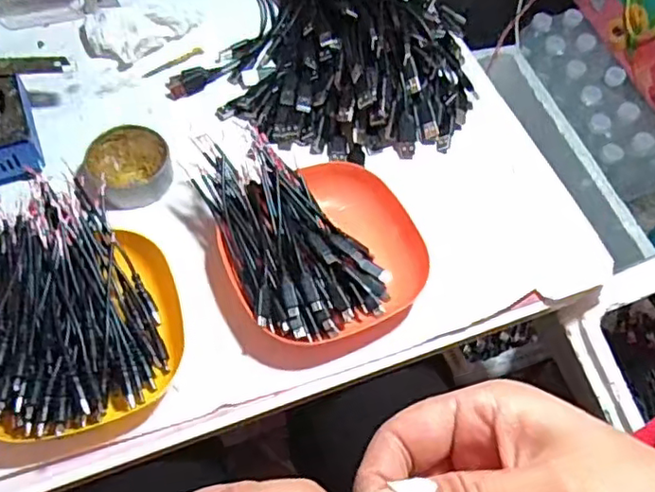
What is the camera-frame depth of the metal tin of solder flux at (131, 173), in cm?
49.6
